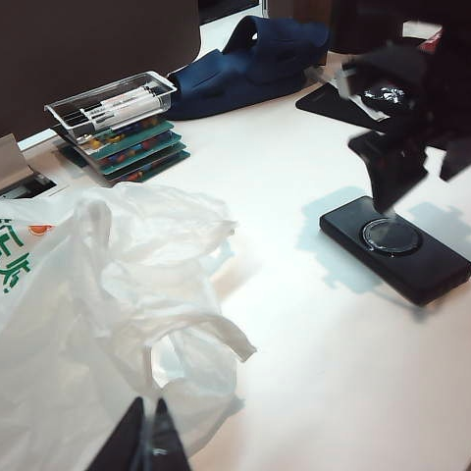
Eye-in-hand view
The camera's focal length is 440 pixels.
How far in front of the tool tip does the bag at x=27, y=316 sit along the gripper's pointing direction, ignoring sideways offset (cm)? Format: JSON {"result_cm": 15.2}
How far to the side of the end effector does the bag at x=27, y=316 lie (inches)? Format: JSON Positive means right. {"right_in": -3.7}
